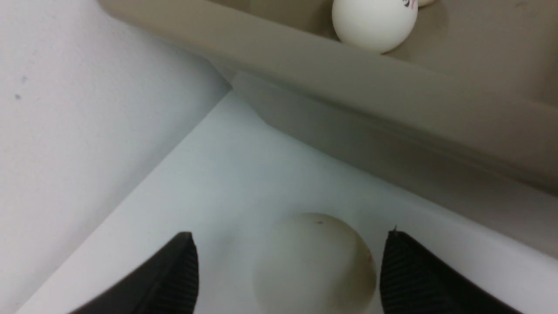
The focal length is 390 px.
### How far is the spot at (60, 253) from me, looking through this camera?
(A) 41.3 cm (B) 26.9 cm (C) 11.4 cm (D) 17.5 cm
(D) 17.5 cm

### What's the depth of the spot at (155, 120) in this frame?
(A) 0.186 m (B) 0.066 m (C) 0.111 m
(A) 0.186 m

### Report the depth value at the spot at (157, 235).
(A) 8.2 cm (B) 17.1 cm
(B) 17.1 cm

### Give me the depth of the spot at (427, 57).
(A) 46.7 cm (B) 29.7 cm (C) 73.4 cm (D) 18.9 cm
(D) 18.9 cm

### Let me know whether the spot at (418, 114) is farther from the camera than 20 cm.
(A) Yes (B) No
(B) No

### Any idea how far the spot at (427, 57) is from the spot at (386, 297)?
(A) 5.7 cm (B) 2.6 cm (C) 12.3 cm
(C) 12.3 cm

